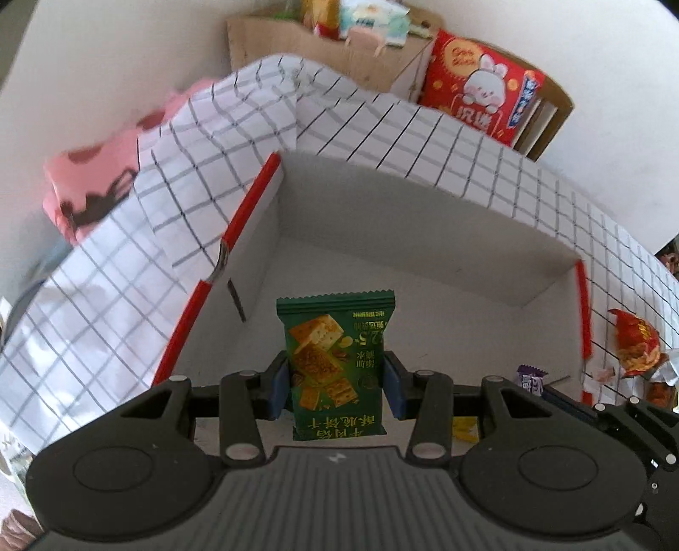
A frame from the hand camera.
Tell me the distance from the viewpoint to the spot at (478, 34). 0.690 m
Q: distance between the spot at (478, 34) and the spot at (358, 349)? 1.064 m
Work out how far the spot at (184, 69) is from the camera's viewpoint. 0.426 m
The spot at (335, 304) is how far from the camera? 0.136 m
